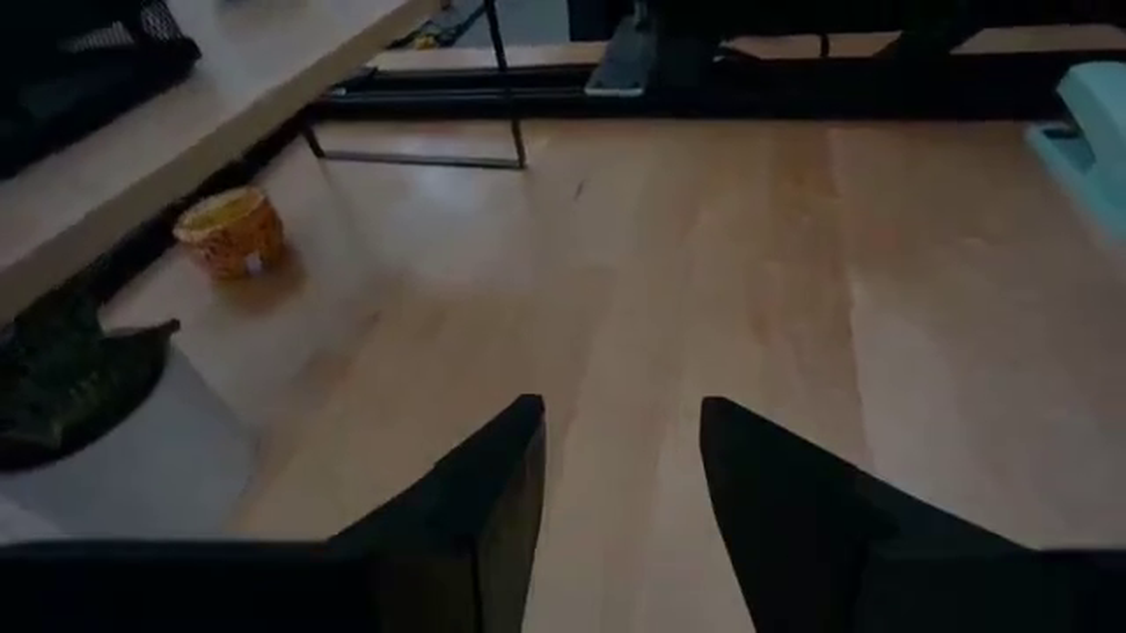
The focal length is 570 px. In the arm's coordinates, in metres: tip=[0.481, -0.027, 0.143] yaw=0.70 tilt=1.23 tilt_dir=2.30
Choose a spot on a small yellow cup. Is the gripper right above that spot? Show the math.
Small yellow cup: at (231, 232)
Going straight down, the gripper lands: below the image
Gap right in the image ≈ -0.246 m
Gap up in the image ≈ 0.259 m
Image right, in the arm's axes = (cos(yaw), sin(yaw)) = (cos(0.70), sin(0.70)) = (0.765, 0.644)
Image up, in the arm's axes = (-sin(yaw), cos(yaw)) = (-0.644, 0.765)
Move = gap right · image right + gap up · image up = -0.246 · (0.765, 0.644) + 0.259 · (-0.644, 0.765) = (-0.355, 0.040) m
Goal = tip + move = (0.481, -0.027) + (-0.355, 0.040) = (0.126, 0.013) m
Distance to move = √((-0.355)² + 0.040²) = 0.357 m
Lined up (within 0.02 m)? 0.357 ≥ 0.02, so no
